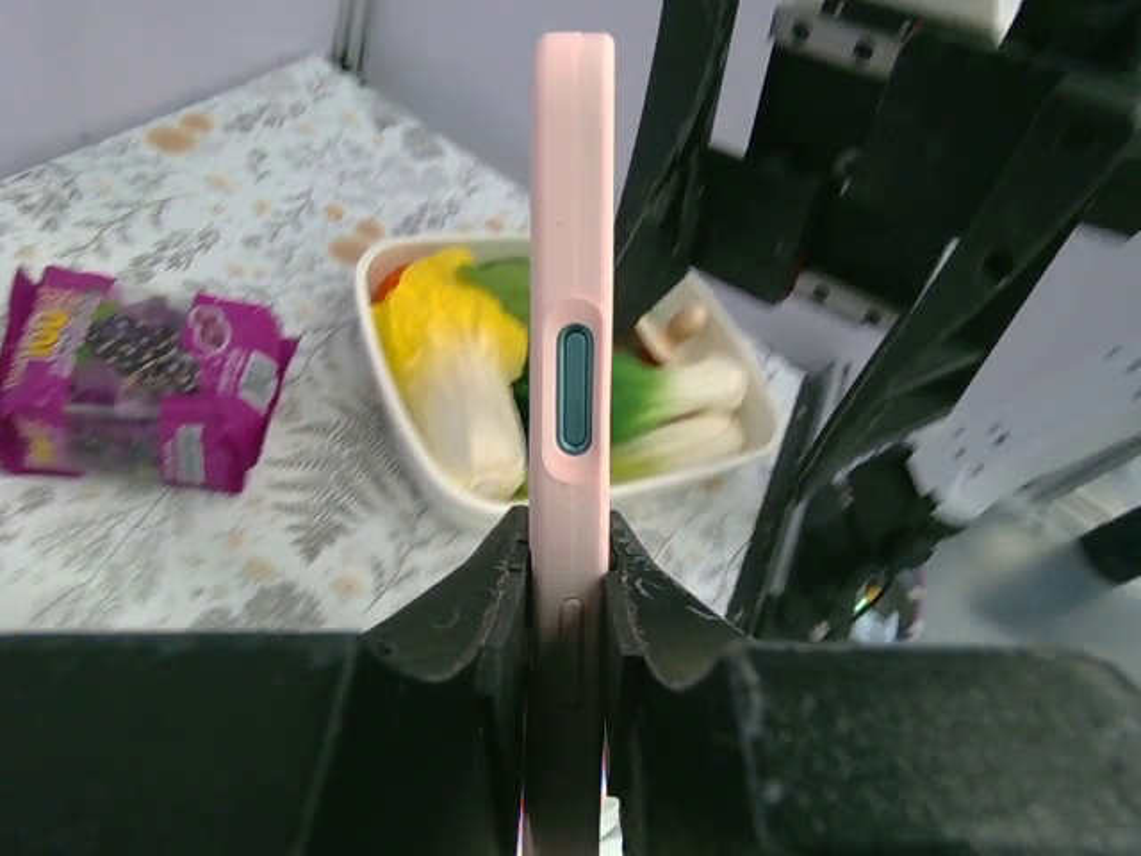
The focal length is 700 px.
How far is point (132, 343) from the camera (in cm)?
44.1
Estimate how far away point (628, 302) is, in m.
0.235
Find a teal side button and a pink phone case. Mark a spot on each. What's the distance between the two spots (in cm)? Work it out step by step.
Teal side button: pixel (576, 343), depth ≈ 10.3 cm
Pink phone case: pixel (573, 156), depth ≈ 10.0 cm
Offset in the image plane ≈ 2.7 cm
Depth offset = 10.3 - 10.0 = 0.3 cm
Total distance = sqrt(offset in the image plane^2 + depth offset^2) = sqrt(2.7^2 + 0.3^2) = 2.7 cm
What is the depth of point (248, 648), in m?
0.034
